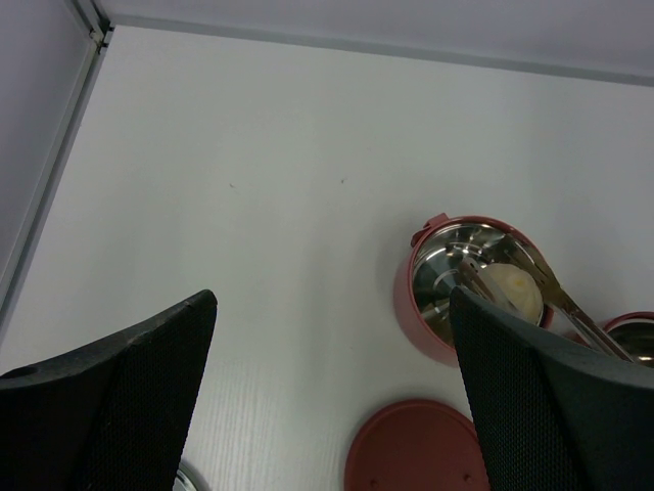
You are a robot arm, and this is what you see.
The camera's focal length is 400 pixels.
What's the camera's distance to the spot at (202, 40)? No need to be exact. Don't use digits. fifty-four centimetres
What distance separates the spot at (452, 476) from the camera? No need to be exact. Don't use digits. thirty-seven centimetres
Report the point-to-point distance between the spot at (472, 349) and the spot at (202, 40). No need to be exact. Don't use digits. fifty-seven centimetres
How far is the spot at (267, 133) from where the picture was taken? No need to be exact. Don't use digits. forty-nine centimetres
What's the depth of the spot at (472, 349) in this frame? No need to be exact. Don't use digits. twelve centimetres
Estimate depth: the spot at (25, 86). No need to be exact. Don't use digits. forty-six centimetres
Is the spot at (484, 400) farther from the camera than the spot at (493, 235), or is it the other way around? the spot at (493, 235)
